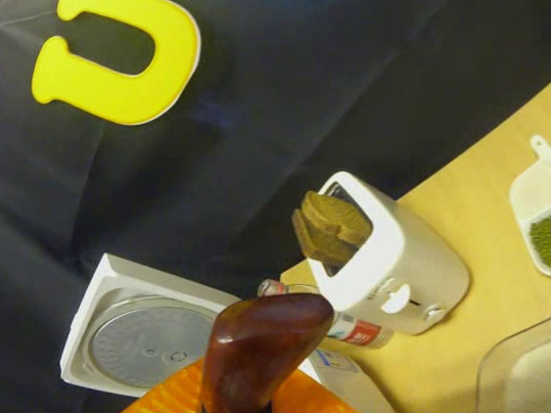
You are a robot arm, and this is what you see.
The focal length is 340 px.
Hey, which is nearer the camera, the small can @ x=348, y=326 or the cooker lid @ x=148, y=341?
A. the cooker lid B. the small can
A. the cooker lid
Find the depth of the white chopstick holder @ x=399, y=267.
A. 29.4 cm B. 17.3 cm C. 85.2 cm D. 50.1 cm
A. 29.4 cm
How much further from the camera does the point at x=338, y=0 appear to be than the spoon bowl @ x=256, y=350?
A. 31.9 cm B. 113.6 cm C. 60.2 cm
A. 31.9 cm
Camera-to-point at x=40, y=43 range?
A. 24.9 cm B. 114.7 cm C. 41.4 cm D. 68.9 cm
C. 41.4 cm
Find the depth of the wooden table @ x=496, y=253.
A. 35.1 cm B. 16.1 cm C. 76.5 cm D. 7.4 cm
A. 35.1 cm
